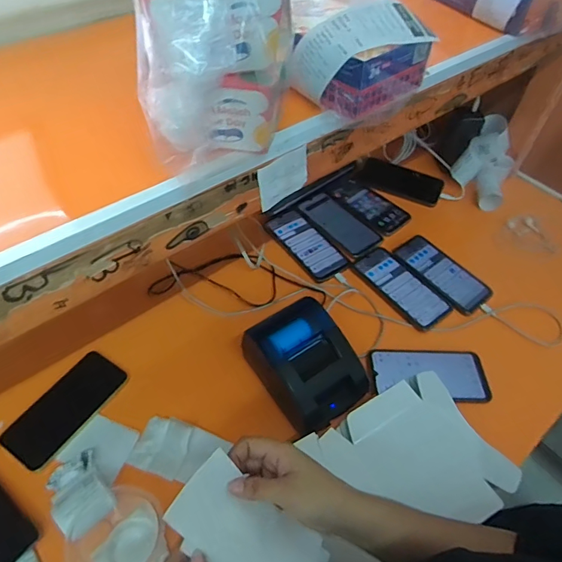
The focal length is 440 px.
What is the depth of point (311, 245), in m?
0.802
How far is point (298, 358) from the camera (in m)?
0.561
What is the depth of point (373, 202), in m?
0.883
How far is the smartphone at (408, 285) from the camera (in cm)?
75.2
